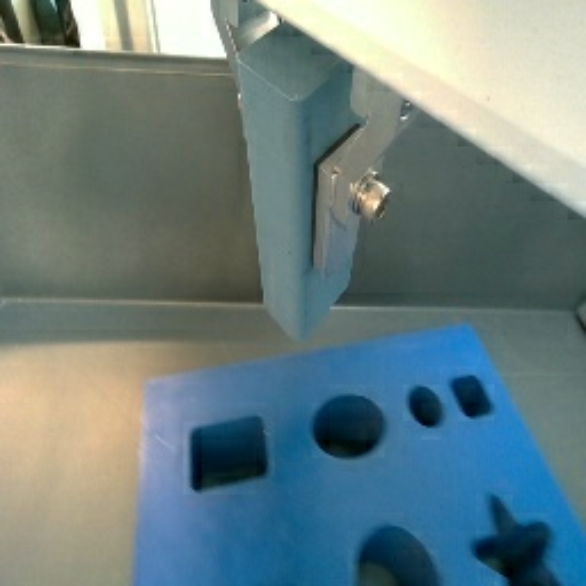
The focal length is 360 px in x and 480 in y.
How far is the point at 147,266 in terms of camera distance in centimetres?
30.7

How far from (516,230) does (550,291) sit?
2.77 inches

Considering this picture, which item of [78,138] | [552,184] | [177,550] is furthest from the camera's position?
[78,138]

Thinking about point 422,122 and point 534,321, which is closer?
point 422,122

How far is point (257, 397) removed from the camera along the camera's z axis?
0.219 metres

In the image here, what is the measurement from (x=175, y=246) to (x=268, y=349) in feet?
0.337

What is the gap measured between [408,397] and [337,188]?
0.483ft

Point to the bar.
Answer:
[287, 184]

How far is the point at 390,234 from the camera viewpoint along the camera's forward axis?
1.008 ft

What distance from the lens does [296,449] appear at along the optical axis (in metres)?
0.203

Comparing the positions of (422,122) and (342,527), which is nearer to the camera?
(342,527)

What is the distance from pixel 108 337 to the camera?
296 mm

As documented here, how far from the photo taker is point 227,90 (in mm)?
259

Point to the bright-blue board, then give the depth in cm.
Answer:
(321, 493), 19.0 cm

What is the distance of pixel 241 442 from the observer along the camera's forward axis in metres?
0.223

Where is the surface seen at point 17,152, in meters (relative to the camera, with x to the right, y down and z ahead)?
(-0.203, -0.080, 0.266)

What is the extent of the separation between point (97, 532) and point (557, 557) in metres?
0.258

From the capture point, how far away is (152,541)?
17.3 cm

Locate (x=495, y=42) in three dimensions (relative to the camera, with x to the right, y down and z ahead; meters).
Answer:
(0.036, -0.032, 0.060)
